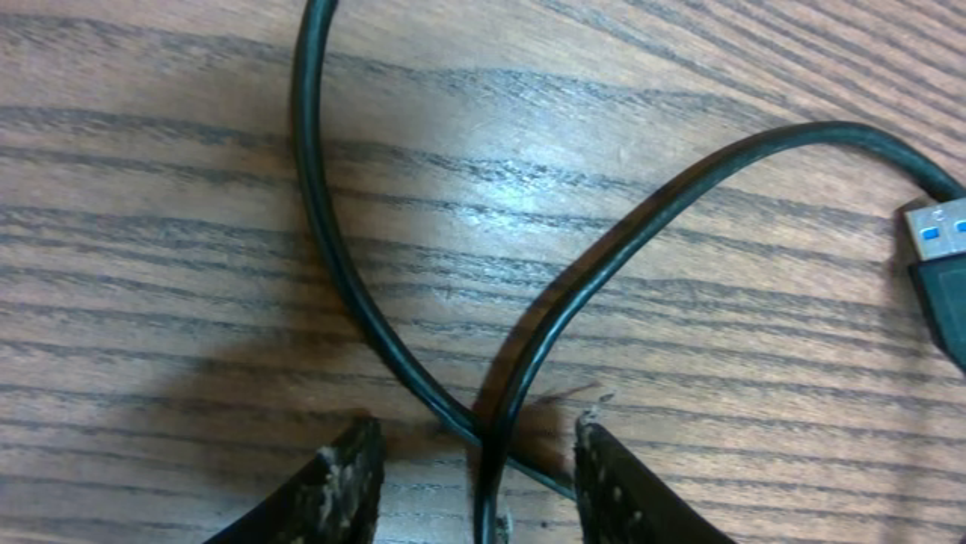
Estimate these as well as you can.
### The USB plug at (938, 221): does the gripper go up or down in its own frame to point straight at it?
up

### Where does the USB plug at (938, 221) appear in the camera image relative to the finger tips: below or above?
above

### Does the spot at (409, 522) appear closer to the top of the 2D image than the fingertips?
no

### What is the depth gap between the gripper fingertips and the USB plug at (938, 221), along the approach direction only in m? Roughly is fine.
0.04 m

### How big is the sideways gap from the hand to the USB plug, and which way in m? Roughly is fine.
0.11 m to the right

